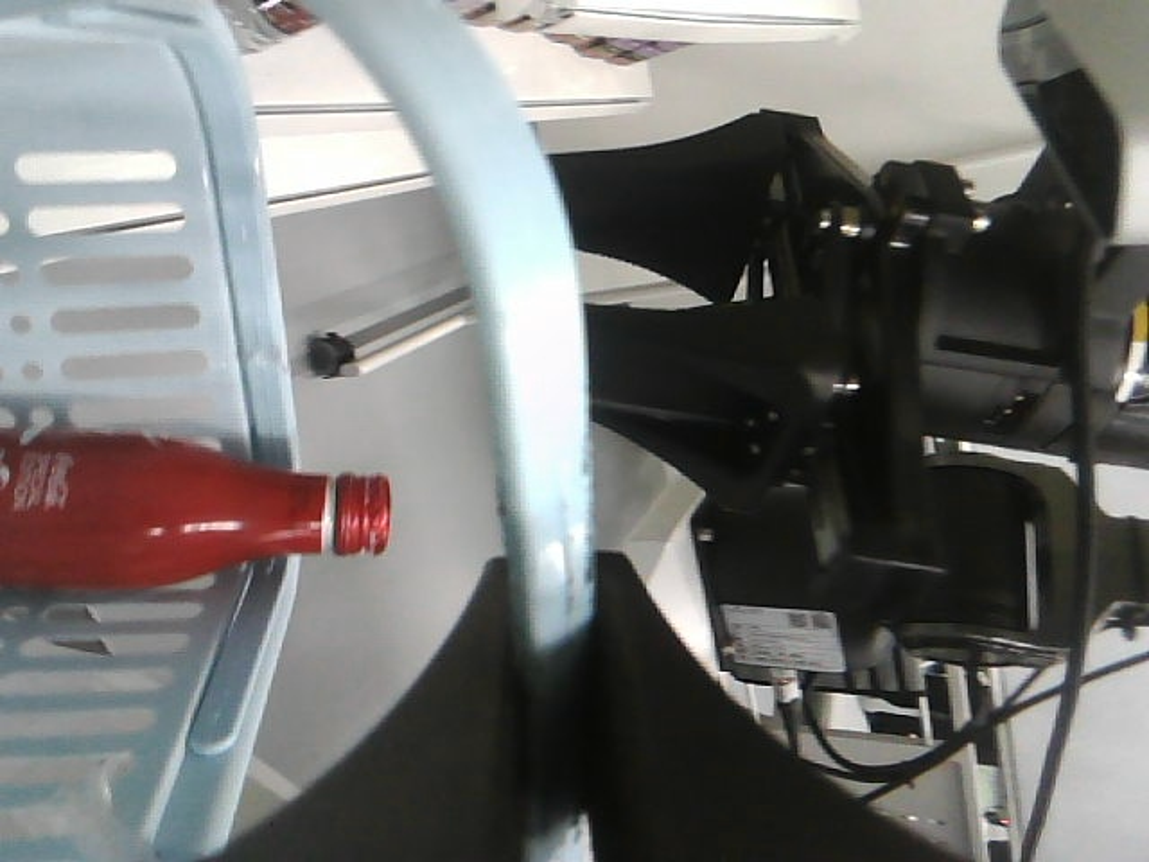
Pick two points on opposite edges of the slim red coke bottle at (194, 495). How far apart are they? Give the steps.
Real size ~ 4.0 cm
Opposite edges: (194, 446), (194, 575)
Size in pixels = 575 - 446 = 129 px
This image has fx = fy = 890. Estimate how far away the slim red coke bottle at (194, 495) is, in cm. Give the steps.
Distance from the camera = focal length * real size / size in pixels = 890 * 4.0 / 129 = 27.6 cm
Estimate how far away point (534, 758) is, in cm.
9.2
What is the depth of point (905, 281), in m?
0.212
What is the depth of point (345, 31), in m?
0.078
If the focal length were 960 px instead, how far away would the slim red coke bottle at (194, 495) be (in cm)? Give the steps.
Distance from the camera = focal length * real size / size in pixels = 960 * 4.0 / 129 = 29.8 cm
